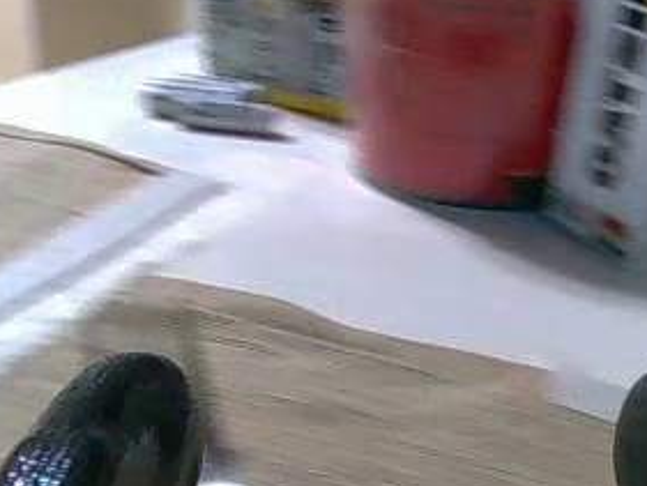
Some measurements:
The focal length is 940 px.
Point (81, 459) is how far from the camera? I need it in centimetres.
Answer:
About 7.3 cm.
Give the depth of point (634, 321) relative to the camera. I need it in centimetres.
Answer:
About 25.8 cm.
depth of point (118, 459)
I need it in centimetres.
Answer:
About 7.4 cm.
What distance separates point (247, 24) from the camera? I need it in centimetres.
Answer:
About 47.5 cm.
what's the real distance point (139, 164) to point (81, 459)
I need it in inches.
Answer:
About 12.0 in.
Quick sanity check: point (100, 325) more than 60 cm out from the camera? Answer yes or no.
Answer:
No.
